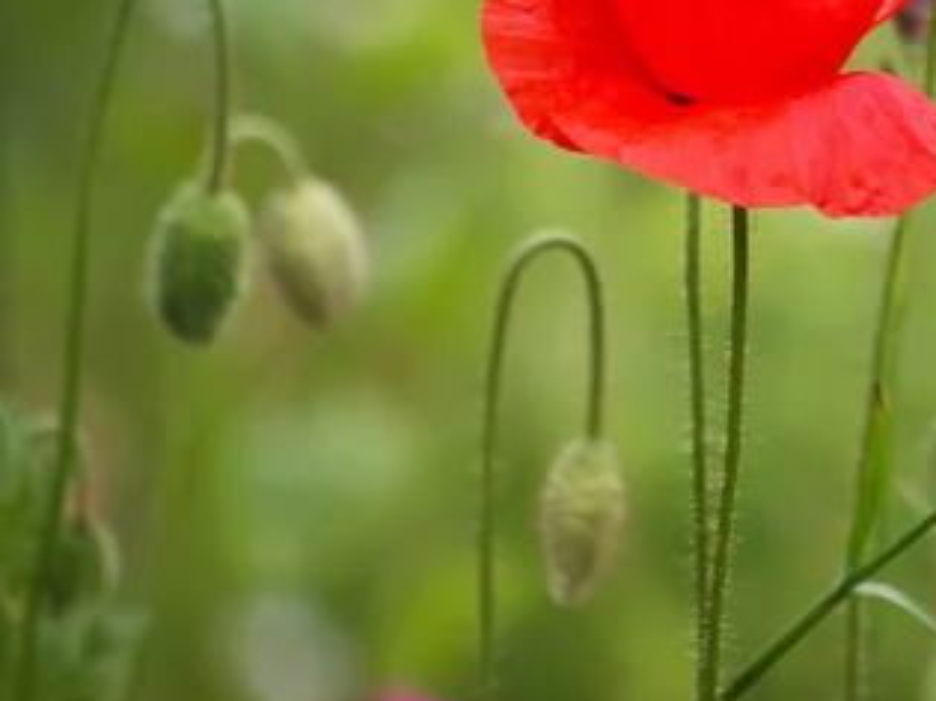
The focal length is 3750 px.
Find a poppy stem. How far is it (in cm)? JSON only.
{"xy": [693, 417], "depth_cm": 43.1}
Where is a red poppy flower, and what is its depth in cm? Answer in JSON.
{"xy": [720, 37], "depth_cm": 38.7}
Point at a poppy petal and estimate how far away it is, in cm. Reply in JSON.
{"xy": [794, 147], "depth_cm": 37.4}
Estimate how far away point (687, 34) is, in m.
0.387
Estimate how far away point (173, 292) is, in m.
0.500
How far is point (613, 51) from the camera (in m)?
0.397
